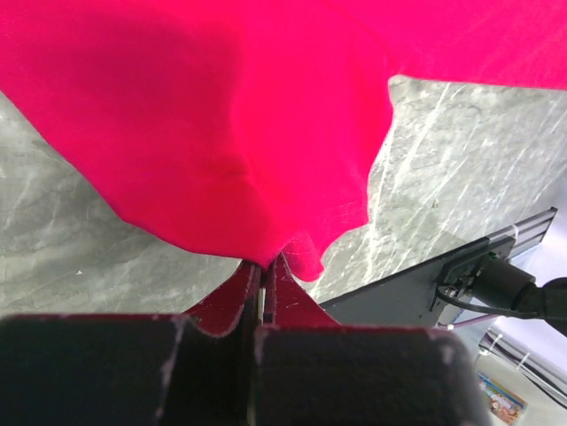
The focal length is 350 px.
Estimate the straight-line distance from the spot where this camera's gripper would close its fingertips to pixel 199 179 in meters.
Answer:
0.047

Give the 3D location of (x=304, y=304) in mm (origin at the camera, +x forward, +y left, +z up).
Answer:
(87, -6, -22)

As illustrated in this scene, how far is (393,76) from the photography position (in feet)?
0.716

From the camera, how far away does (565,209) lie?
0.624 m

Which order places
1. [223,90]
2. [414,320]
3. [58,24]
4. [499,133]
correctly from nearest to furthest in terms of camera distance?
1. [58,24]
2. [223,90]
3. [499,133]
4. [414,320]

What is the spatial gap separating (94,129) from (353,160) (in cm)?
14.7

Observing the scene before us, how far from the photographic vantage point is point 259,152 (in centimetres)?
17.7

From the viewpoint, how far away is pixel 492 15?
247 mm

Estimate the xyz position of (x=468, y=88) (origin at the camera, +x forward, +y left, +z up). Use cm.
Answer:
(27.5, -14.9, 10.2)

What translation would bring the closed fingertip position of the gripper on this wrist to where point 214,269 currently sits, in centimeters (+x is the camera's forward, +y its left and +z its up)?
(5.1, 3.3, -1.4)

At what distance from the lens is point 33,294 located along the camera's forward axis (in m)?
0.146

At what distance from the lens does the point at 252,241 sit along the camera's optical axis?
145 mm

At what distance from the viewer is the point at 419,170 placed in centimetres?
28.6

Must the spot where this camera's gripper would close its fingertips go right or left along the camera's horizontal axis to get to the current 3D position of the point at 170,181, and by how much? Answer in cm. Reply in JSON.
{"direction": "left", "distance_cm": 4.3}

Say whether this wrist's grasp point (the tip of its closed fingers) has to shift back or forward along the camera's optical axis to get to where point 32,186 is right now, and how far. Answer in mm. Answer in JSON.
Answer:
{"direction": "back", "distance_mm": 21}

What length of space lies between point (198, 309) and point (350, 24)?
0.529ft

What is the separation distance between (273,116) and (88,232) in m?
0.101

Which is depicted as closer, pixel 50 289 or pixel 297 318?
pixel 297 318

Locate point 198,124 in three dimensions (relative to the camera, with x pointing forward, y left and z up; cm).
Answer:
(15.0, 3.6, 3.9)

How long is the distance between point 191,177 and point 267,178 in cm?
4.5

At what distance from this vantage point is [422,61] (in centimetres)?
22.0

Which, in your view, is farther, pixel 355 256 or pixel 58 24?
pixel 355 256

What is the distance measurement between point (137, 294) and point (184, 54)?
4.61 inches

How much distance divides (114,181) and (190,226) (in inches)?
1.44

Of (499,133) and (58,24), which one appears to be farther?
(499,133)

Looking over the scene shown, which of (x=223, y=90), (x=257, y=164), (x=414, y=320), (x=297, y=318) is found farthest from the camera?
(x=414, y=320)

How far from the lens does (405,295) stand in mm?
380
